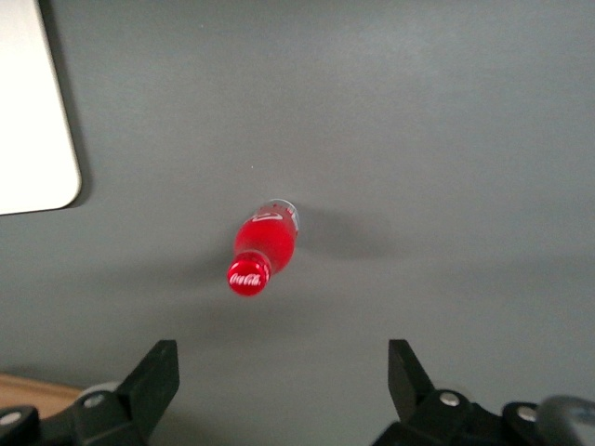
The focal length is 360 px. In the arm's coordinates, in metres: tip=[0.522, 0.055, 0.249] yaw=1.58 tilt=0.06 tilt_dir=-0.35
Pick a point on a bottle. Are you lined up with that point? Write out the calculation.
Bottle: pixel (265, 239)
Where the gripper would land: (298, 228)
Gap right in the picture ≈ -0.019 m
Gap up in the picture ≈ 0.022 m, after correcting for the viewing angle (in raw pixels, the point is below the landing spot)
Picture right, in the arm's axes = (cos(yaw), sin(yaw)) = (cos(1.58), sin(1.58)) = (-0.009, 1.000)
Picture up, in the arm's axes = (-sin(yaw), cos(yaw)) = (-1.000, -0.009)
Move = gap right * picture right + gap up * picture up = -0.019 * (-0.009, 1.000) + 0.022 * (-1.000, -0.009) = (-0.022, -0.019) m
Goal = tip + move = (0.522, 0.055) + (-0.022, -0.019) = (0.500, 0.036) m
Length of the move = sqrt((-0.022)^2 + (-0.019)^2) = 0.029 m
Lined up (within 0.02 m)? 0.029 >= 0.02, so no
